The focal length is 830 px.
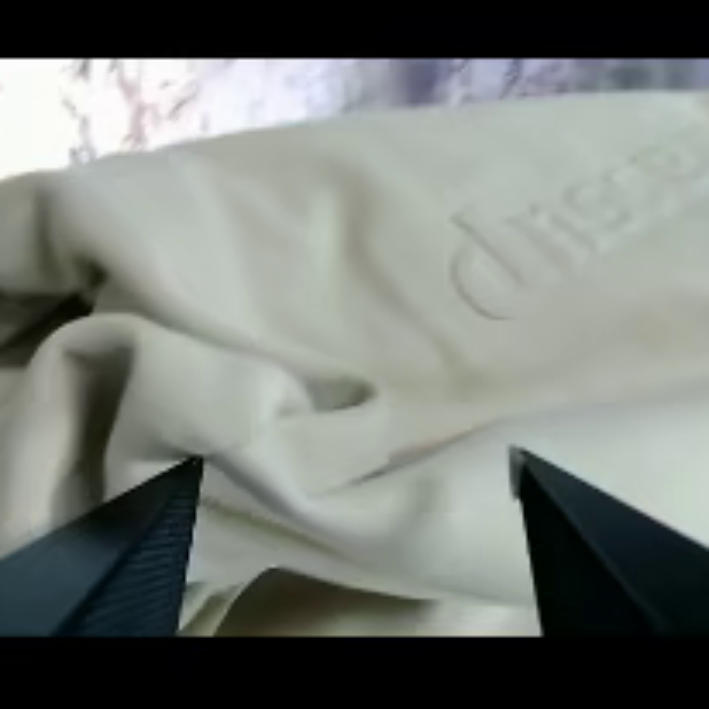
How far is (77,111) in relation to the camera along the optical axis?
299 millimetres

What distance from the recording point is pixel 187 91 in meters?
0.320

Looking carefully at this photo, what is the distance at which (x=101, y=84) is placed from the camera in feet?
0.991

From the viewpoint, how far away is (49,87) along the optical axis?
29.3cm

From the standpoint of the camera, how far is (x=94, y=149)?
305 millimetres
